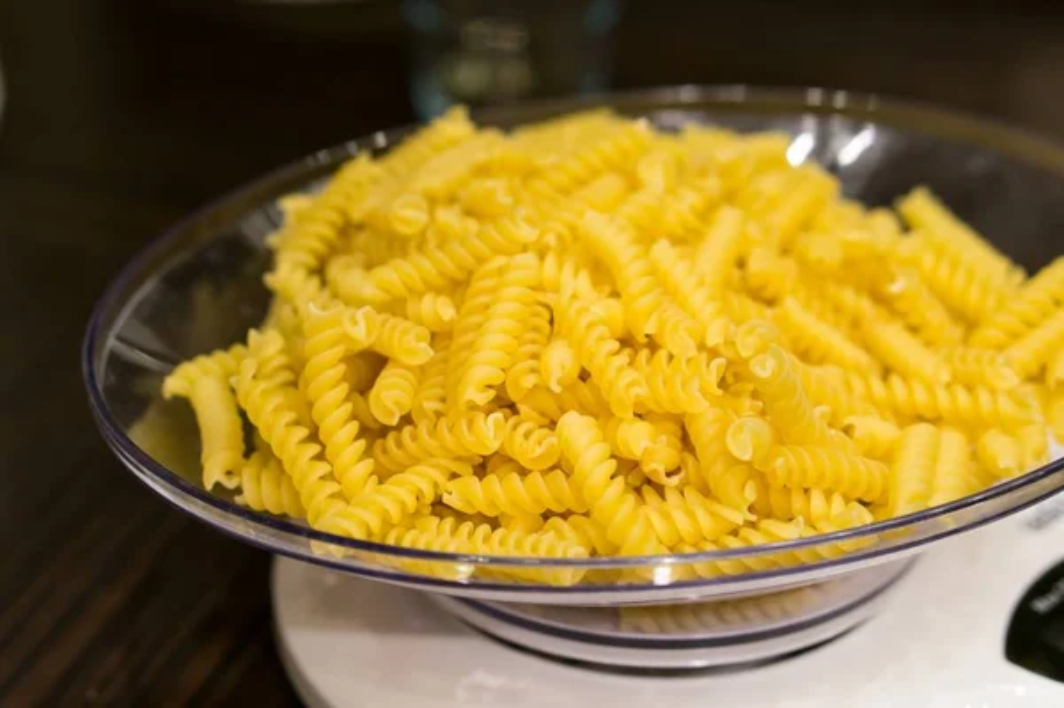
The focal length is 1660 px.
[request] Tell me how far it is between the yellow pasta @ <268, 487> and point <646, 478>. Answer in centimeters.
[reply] 7.3 cm
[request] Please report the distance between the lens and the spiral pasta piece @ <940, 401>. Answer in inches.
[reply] 13.2 in
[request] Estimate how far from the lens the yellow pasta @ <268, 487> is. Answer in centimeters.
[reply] 32.2 cm
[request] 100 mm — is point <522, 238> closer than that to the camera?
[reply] no
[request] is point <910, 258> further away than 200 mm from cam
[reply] yes
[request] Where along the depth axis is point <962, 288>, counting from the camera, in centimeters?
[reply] 37.1 cm
